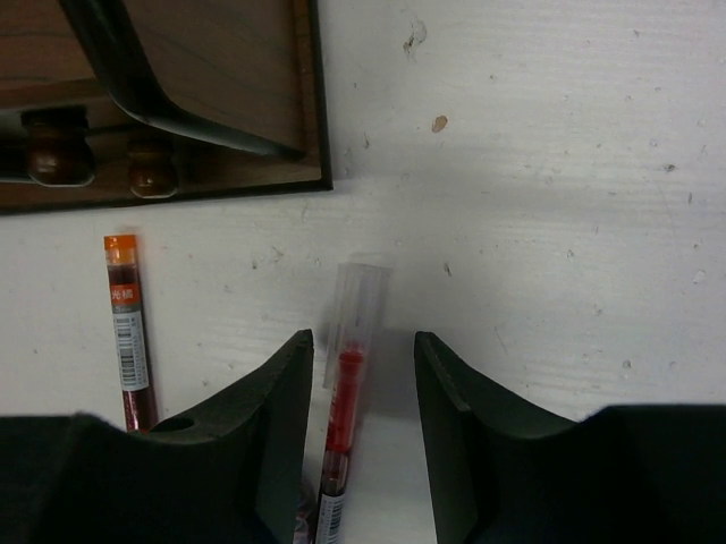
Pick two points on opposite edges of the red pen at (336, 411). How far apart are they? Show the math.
Real span ~ 9.1 cm
Edge pixels: (318, 509), (364, 265)
Span in the image = sqrt((364 - 318)**2 + (509 - 265)**2) = 248 px
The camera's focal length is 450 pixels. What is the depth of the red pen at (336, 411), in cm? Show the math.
Depth = focal length * real span / span in the image = 450 * 9.1 / 248 = 16.5 cm
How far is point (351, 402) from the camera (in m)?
0.155
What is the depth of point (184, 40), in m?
0.070
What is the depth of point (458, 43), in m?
0.138
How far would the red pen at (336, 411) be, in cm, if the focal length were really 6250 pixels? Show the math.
Depth = focal length * real span / span in the image = 6250 * 9.1 / 248 = 229.3 cm
